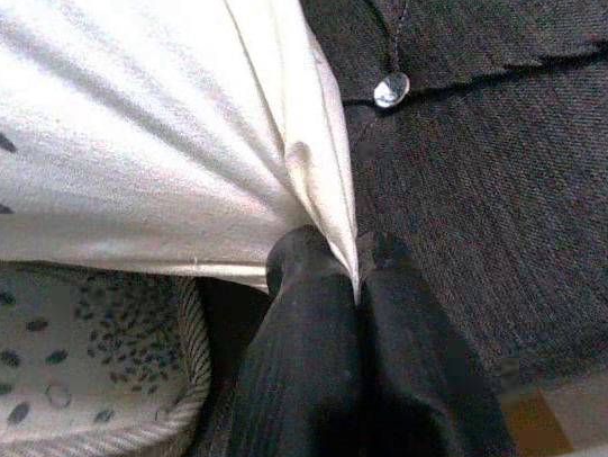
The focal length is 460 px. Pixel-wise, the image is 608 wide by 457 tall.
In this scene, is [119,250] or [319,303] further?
[119,250]

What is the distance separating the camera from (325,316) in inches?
2.55

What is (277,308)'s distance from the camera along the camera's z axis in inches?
2.69

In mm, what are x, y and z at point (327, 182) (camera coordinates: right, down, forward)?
(4, -8, 84)

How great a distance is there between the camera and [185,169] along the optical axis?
95 millimetres

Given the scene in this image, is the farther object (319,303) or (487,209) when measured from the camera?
(487,209)

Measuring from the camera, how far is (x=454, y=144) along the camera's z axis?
0.17 m

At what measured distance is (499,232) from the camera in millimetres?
155

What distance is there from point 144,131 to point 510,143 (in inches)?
4.86

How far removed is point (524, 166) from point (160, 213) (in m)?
0.12

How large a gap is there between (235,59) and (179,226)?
0.126 feet

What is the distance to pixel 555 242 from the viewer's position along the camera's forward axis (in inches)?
5.77

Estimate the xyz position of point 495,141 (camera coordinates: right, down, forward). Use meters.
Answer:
(0.068, -0.031, 0.161)

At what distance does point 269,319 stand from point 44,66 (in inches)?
2.66

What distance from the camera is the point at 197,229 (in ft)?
0.34

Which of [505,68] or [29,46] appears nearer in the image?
[29,46]

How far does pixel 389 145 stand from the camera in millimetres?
187

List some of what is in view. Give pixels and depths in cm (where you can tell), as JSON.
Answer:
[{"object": "pillow", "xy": [114, 109], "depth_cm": 9.1}, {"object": "silver button", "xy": [392, 88]}, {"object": "dark grey padded headboard", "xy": [506, 164], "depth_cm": 15.8}]
